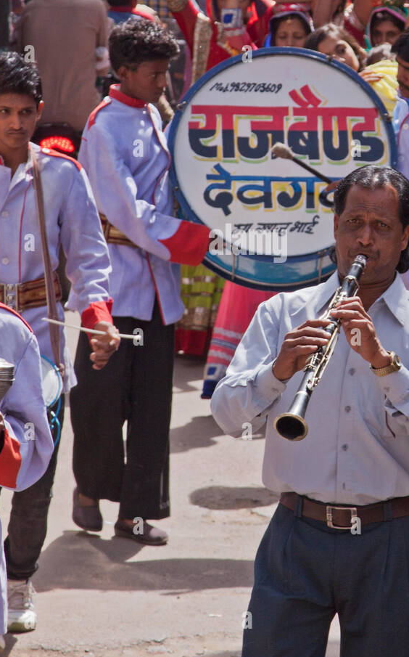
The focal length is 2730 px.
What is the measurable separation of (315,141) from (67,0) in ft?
24.1

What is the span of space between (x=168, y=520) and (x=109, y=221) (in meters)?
1.54

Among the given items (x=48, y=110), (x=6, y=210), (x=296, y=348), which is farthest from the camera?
(x=48, y=110)

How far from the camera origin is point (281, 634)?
5.56m

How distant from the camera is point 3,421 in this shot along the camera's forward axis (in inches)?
216

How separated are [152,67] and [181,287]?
542cm

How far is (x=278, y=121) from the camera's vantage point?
1041 centimetres

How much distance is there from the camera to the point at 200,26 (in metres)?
14.1

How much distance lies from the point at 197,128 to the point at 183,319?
16.1ft

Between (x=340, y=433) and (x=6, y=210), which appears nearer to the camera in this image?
(x=340, y=433)

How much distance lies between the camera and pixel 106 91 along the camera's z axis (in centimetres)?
1921

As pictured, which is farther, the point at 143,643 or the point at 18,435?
the point at 143,643

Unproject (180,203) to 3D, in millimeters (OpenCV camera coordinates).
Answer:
(-91, -467, 10233)

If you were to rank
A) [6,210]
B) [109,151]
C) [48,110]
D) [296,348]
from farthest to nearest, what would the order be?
[48,110] > [109,151] > [6,210] > [296,348]

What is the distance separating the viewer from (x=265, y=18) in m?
14.1

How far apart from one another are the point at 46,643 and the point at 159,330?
6.65 ft

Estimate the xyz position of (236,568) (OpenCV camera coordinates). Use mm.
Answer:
(117, 872, 9939)

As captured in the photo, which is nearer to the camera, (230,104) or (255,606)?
(255,606)

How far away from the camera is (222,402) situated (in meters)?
5.55

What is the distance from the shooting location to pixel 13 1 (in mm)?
22302

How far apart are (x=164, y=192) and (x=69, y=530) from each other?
144 centimetres

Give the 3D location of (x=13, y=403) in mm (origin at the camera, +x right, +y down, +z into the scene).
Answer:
(-410, 160, 5880)

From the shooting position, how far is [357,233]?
5677mm
